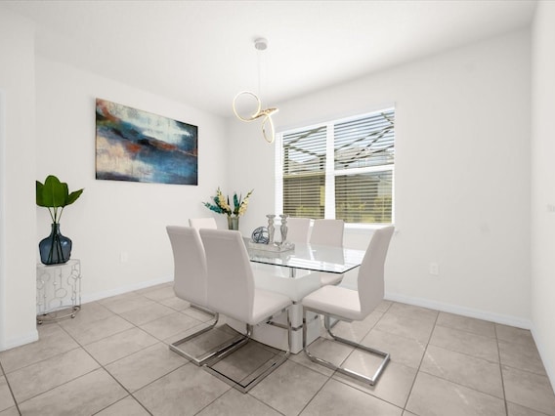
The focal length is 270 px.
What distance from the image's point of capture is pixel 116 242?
3.55m

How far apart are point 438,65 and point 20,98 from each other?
13.2 feet

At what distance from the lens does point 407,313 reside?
2913 mm

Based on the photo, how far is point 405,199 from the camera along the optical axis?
10.6 feet

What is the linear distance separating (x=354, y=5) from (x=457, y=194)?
2.08 m

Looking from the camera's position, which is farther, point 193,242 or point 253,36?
point 253,36

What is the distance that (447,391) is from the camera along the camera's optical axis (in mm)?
1697

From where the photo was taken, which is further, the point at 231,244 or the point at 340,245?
the point at 340,245

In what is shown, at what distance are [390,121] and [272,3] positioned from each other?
1.97 meters

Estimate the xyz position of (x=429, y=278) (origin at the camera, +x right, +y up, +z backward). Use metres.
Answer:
(1.69, -0.79, -3.07)

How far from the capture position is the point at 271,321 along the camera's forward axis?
86.7 inches

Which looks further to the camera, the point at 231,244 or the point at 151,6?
the point at 151,6

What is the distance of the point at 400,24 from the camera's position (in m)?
2.50

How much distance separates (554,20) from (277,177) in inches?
131

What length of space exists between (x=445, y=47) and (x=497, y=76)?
590 millimetres

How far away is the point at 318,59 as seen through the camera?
306 centimetres

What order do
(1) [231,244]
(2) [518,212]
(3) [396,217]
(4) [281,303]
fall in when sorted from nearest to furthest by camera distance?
(1) [231,244], (4) [281,303], (2) [518,212], (3) [396,217]

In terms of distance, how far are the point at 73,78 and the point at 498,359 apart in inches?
194

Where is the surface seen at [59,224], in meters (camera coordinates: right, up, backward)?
(-2.31, -0.17, -2.84)

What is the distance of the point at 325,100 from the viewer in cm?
388

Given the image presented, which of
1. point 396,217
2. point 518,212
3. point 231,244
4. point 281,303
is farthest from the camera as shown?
point 396,217

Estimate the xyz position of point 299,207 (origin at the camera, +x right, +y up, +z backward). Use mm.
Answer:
(339, 7, -4294)

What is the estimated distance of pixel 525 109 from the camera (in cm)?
257
